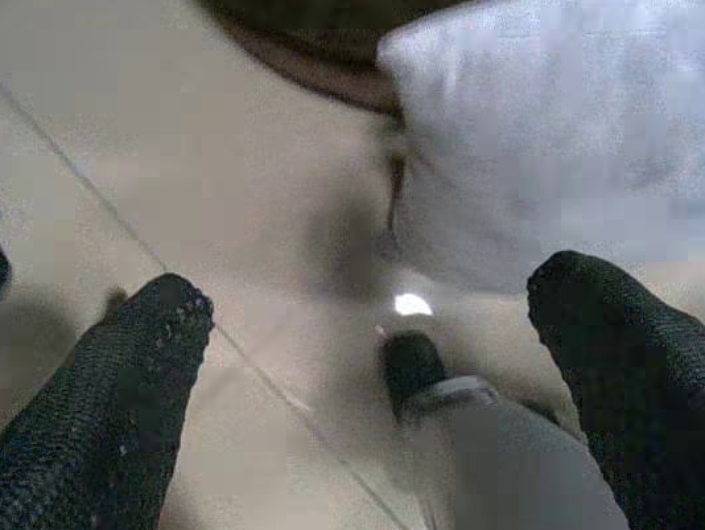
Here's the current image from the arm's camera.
closest to lens, the pillow at (578,118) or the point at (541,242): the pillow at (578,118)
closest to lens, the point at (627,477) or the point at (524,81): the point at (627,477)
sensor-to-point at (134,210) distance: 684 millimeters
the point at (427,118) vs the point at (86,418) farther: the point at (427,118)
the point at (633,201) depth: 338 millimeters
straight-line distance the point at (134,210) to the pillow at (578,118): 561 millimeters
real distance the point at (541,242) to the point at (524,81): 145 millimeters
